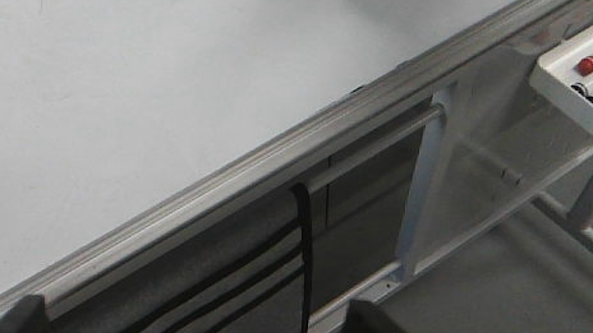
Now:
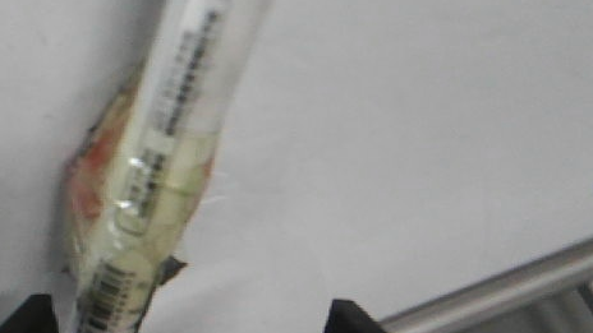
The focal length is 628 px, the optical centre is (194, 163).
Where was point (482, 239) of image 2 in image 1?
[253, 112]
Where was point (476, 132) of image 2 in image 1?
[203, 47]
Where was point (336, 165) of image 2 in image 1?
[131, 76]
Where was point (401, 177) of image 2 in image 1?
[174, 79]
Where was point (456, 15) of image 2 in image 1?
out of view
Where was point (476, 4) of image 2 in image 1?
out of view
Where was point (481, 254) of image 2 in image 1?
[259, 123]
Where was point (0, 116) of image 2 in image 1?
out of view
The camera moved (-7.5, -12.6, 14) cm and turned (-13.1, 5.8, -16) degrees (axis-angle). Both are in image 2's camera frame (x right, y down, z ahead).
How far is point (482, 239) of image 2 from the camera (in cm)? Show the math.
In image 1: (253, 112)
Lens distortion: small
Without the rotation = (253, 112) rotated by (13.1, -5.8, 16) degrees = (224, -25)
Shift in y = -25 - 239 = -264 px
Pixels from centre = -25 - 163 = -188 px
Depth = (focal length * move down - pixels from centre * move ahead) / shift = (628 * (-12.6) - (-188) * 14) / (-264) = (-7912.8 - (-2632)) / (-264) = -5280.8 / (-264) = 20.0 cm
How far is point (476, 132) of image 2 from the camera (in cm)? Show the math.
In image 1: (203, 47)
Lens distortion: small
Without the rotation = (203, 47) rotated by (13.1, -5.8, 16) degrees = (193, -111)
Shift in x = 193 - 476 = -283 px
Pixels from centre = 193 - 194 = -1 px
Depth = (focal length * move right - pixels from centre * move ahead) / shift = (628 * (-7.5) - (-1) * 14) / (-283) = (-4710 - (-14)) / (-283) = -4696 / (-283) = 16.6 cm
